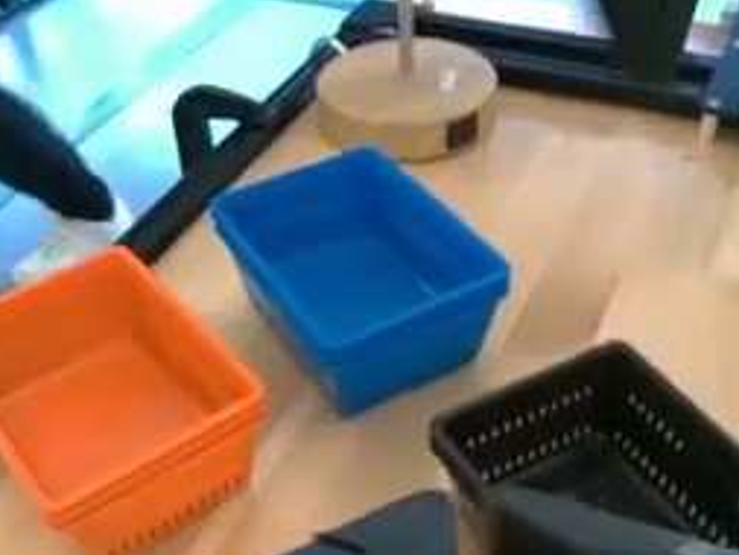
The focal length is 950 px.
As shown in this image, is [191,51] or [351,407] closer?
[351,407]

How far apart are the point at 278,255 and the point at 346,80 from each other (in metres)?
0.221

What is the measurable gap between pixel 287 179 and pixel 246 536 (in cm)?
22.6

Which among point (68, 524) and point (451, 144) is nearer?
point (68, 524)

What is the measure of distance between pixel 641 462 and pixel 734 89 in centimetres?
39.5

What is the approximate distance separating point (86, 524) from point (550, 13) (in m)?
0.665

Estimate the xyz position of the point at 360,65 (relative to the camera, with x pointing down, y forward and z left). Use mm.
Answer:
(-170, 794, 7)

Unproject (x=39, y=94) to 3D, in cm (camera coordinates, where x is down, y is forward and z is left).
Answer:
(-52.0, 279.7, 95.2)

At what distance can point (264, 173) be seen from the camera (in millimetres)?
739

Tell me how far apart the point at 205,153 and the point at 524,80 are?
0.273m

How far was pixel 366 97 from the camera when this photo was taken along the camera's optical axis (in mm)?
751

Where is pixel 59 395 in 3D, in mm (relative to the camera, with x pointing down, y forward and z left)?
(67, 529, 175)

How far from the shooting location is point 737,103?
2.417 feet

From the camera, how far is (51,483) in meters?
0.478

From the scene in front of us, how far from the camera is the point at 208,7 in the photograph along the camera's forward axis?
3223mm

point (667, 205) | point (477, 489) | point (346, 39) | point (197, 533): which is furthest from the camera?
point (346, 39)

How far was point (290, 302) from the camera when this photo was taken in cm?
49.7

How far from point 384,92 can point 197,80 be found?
2.189 m

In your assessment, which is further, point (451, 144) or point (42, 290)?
point (451, 144)

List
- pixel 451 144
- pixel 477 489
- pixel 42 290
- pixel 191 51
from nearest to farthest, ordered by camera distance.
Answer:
1. pixel 477 489
2. pixel 42 290
3. pixel 451 144
4. pixel 191 51

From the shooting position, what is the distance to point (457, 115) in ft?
2.385

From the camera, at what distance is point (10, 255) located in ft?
7.004

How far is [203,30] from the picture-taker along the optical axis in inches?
121.75
